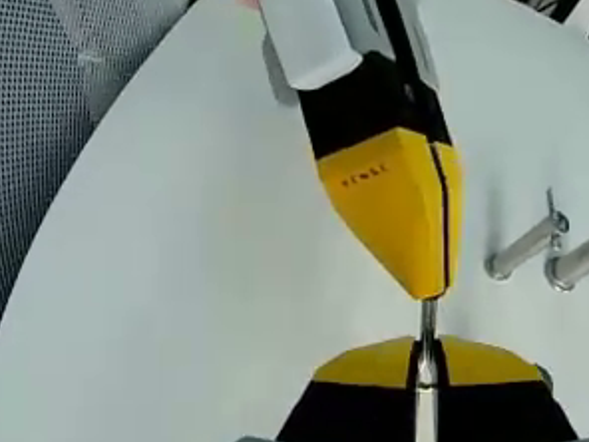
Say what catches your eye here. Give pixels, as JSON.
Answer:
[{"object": "thin cotter pin", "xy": [424, 345]}]

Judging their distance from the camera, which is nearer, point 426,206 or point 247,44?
point 426,206

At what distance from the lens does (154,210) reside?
219 millimetres

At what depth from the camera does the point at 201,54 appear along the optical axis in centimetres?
27.7

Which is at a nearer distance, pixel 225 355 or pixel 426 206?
pixel 426 206

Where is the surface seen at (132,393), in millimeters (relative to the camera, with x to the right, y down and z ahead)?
(-79, 80, 175)

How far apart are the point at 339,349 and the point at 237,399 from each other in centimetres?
5.6

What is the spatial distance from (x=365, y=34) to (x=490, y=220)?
19.9 cm

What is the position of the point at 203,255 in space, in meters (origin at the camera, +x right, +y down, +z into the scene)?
(-0.047, 0.018, 0.213)

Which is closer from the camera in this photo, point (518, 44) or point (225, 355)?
point (225, 355)

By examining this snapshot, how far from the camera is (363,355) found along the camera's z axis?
104 mm

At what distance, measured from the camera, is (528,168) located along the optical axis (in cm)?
28.6

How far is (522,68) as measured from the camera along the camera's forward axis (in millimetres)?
351

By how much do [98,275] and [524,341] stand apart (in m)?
0.235

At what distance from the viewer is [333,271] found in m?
0.221

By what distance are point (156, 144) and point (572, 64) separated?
44.4 cm

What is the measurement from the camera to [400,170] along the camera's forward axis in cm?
10.0

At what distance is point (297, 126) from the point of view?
263mm
